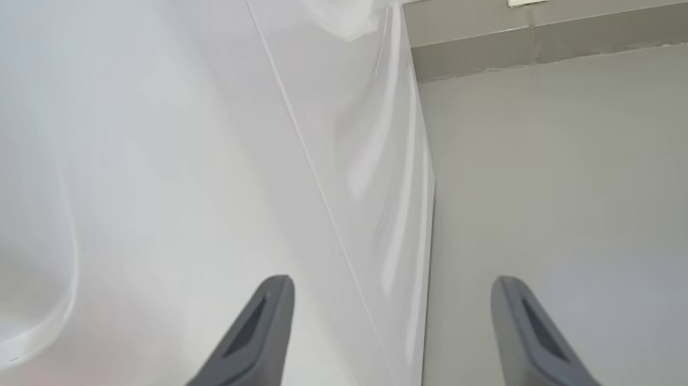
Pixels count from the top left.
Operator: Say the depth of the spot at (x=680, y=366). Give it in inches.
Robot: 15.5 inches
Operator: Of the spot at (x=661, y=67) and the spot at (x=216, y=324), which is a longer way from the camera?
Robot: the spot at (x=661, y=67)
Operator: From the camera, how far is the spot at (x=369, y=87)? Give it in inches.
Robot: 14.0 inches
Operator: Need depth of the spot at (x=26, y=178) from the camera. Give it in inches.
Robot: 8.8 inches
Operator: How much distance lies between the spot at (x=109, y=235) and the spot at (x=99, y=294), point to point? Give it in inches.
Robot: 1.8 inches
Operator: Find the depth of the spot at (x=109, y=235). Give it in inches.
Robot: 8.3 inches
